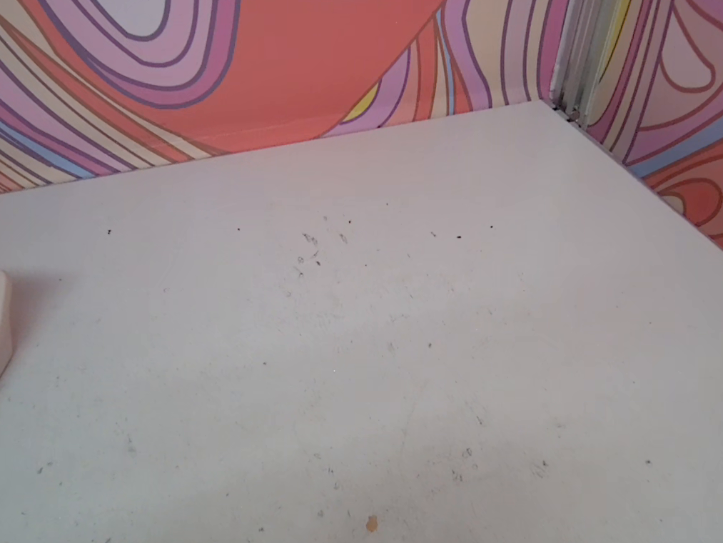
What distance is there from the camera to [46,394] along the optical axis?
296 millimetres

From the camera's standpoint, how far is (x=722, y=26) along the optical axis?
0.416m

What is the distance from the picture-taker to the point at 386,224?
408 mm

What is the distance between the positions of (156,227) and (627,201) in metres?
0.404

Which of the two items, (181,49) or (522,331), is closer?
(522,331)

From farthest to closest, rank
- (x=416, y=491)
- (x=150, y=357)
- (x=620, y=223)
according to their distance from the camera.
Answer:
(x=620, y=223), (x=150, y=357), (x=416, y=491)

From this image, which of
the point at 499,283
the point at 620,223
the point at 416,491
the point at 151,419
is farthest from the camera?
the point at 620,223

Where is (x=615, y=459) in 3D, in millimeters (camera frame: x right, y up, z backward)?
(138, -96, -248)

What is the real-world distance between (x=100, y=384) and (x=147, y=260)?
0.114m

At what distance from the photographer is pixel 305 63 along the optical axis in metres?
0.513

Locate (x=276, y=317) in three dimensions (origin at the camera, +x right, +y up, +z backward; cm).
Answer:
(-6.0, -3.2, -33.7)

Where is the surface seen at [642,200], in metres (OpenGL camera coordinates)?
(0.242, 0.055, -0.415)

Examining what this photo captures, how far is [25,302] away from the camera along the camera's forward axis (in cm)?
35.8

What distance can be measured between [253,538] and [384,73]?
45.4cm

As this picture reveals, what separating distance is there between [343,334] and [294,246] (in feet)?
0.327

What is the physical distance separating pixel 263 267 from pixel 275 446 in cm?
14.7

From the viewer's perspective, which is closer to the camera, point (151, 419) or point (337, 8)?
point (151, 419)

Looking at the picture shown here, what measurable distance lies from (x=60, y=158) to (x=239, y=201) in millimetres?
206

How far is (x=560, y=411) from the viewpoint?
0.892 ft

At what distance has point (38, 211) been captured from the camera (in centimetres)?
44.2

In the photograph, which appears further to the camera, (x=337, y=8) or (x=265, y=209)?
(x=337, y=8)

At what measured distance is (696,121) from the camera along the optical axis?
451 mm

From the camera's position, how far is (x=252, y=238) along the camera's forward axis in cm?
40.2
